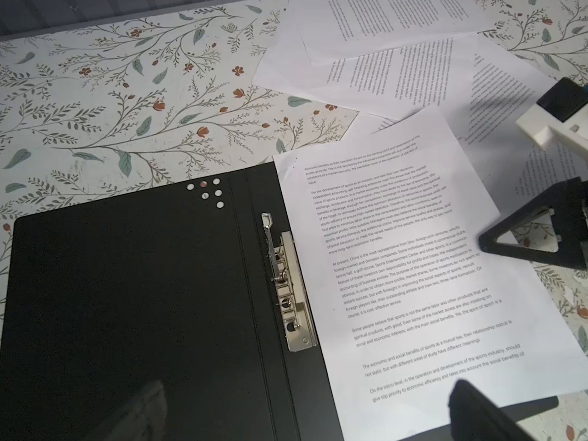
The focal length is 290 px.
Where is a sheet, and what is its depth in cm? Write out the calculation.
Location: (361, 16)
Edges: (297, 19), (489, 19)
Size in pixels = 489 - 297 = 192 px
Physical size ≈ 30.7 cm
Depth = focal length · physical size / size in pixels = 290 · 30.7 / 192 = 46.4 cm
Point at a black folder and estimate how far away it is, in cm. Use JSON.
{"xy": [156, 388], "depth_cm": 9.0}
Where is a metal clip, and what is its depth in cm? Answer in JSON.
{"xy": [293, 299], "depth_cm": 28.5}
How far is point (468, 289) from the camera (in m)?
0.298
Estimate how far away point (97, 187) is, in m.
0.337
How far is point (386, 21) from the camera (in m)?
0.453
